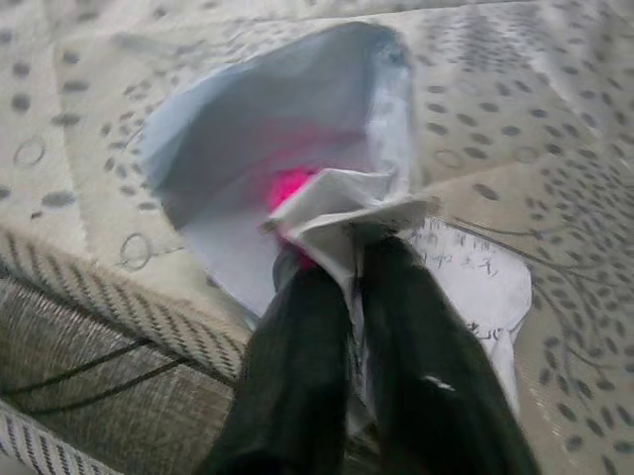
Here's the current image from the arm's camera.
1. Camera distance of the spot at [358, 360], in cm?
7.2 centimetres.
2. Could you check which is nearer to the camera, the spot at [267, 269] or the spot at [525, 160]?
The spot at [267, 269].
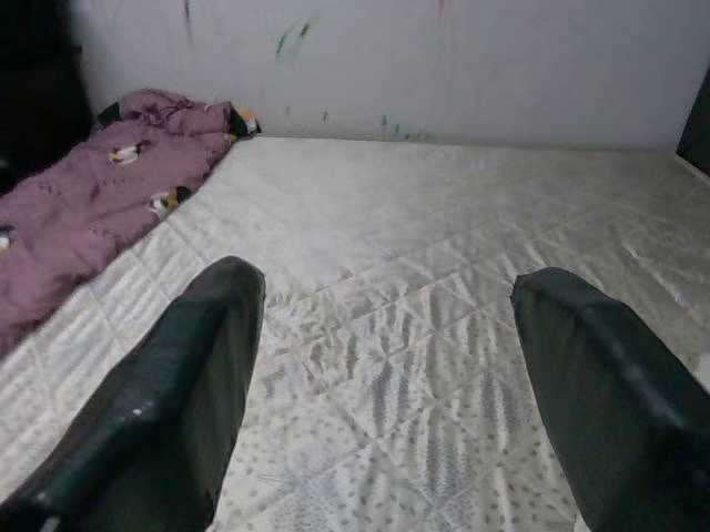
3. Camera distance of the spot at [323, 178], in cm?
112.1 centimetres.
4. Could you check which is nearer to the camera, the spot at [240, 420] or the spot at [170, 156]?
The spot at [240, 420].
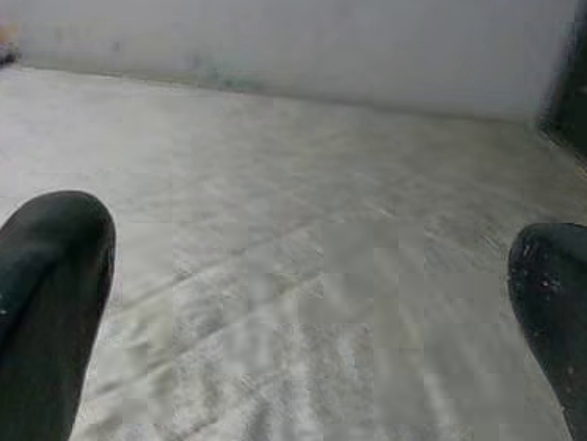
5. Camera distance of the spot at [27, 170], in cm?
95.4 centimetres.
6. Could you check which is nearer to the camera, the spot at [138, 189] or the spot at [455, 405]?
The spot at [455, 405].
